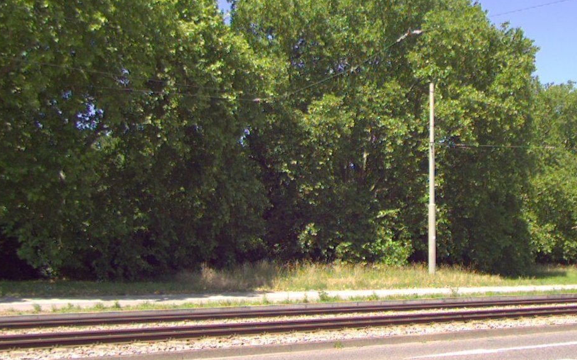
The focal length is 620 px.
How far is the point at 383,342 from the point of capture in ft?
37.1

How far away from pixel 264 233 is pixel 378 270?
44.1ft

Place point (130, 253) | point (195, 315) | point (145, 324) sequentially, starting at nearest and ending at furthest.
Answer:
point (145, 324)
point (195, 315)
point (130, 253)

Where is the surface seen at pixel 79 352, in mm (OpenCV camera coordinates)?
(-3245, 2568, 9385)

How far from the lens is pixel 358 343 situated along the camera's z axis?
11342 millimetres

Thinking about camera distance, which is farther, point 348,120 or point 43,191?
point 348,120

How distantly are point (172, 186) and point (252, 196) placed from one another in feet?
24.0

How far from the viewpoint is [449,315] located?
48.5 ft

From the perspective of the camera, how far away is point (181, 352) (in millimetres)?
9643

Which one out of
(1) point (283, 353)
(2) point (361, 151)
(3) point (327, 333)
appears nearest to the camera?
(1) point (283, 353)

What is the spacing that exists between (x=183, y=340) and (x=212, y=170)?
17.7 m

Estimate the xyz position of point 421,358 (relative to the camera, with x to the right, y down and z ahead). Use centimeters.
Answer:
(206, 265, 938)

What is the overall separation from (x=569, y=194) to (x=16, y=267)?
54.9m

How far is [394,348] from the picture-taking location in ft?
35.1

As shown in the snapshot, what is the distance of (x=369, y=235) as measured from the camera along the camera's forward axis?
37396 millimetres

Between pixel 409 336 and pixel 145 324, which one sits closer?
pixel 409 336

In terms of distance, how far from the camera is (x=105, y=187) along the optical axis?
32.6m

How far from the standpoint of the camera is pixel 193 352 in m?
9.77

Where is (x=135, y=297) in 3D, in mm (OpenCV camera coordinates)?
(-4712, 3481, 18844)

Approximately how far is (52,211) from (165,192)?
25.4ft

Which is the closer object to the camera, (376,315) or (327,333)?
(327,333)

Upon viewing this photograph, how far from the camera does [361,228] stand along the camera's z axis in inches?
1487

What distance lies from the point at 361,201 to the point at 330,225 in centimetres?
301
